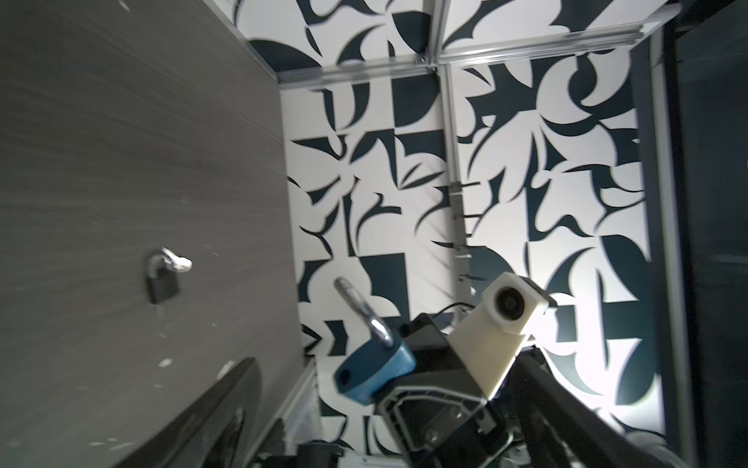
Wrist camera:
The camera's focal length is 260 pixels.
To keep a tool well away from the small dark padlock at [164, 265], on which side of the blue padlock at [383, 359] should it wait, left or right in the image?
right
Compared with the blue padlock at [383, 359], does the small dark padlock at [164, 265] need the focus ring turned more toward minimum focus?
no
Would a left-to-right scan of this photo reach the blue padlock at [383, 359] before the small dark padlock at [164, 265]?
no
